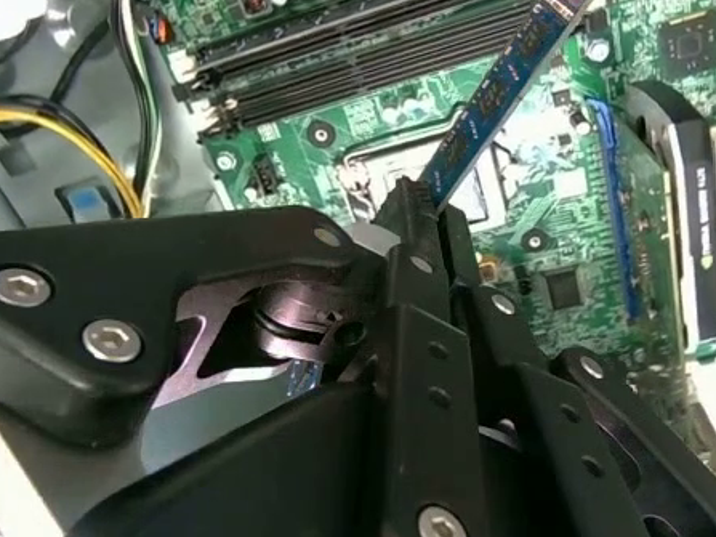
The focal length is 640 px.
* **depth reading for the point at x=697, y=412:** 29 centimeters
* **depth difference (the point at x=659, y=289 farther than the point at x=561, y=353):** 11 centimeters
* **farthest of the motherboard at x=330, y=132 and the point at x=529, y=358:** The motherboard at x=330, y=132
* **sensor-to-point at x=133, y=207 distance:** 27 centimeters
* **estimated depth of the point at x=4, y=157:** 29 centimeters
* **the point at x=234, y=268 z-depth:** 10 centimeters
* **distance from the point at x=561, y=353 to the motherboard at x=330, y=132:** 17 centimeters
